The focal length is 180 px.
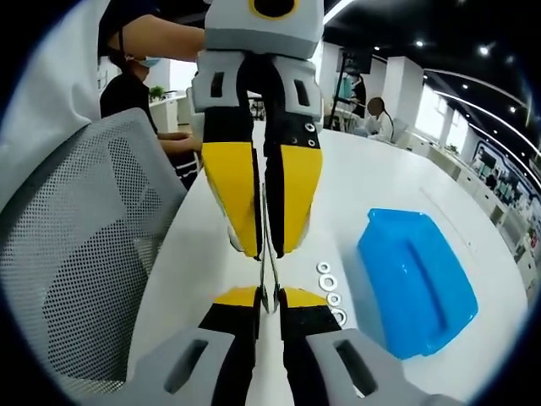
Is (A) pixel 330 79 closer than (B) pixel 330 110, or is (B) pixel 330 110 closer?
(B) pixel 330 110

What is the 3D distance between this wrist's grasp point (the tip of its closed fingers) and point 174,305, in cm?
9.6

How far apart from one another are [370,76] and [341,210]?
15.706ft

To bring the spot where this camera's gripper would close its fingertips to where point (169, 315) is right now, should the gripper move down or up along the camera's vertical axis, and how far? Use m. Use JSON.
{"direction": "down", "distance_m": 0.034}

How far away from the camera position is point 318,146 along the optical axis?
8.0 centimetres

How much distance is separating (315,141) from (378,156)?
23.57 inches

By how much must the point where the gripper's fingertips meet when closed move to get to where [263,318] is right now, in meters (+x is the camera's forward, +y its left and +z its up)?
(0.007, 0.011, -0.033)

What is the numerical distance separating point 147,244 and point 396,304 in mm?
303

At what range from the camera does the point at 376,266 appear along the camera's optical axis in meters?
0.160

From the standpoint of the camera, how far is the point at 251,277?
164 millimetres

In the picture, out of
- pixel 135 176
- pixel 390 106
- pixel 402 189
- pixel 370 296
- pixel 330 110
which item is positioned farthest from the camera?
pixel 390 106

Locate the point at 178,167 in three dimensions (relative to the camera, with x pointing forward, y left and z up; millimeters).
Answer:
(669, 392, 169)

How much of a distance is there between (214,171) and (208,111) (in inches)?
1.29

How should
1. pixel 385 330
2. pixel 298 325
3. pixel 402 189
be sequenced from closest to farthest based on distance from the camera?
pixel 298 325 → pixel 385 330 → pixel 402 189

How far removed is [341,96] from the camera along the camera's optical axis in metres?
1.571

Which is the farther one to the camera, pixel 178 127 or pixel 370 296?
pixel 178 127

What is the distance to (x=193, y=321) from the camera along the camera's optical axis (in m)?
0.119

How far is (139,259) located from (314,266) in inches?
8.83

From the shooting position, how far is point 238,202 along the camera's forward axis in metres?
0.067

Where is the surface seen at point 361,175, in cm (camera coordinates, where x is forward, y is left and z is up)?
(38.2, -21.2, 7.5)

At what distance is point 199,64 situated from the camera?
79mm

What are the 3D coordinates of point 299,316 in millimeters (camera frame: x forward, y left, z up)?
(73, -13, -52)

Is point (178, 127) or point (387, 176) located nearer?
point (387, 176)

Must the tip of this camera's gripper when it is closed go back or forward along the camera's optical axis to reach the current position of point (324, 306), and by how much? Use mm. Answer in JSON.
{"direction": "back", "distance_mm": 45}

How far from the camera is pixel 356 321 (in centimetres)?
13.0

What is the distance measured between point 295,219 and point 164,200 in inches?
9.39

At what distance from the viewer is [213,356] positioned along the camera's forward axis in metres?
0.042
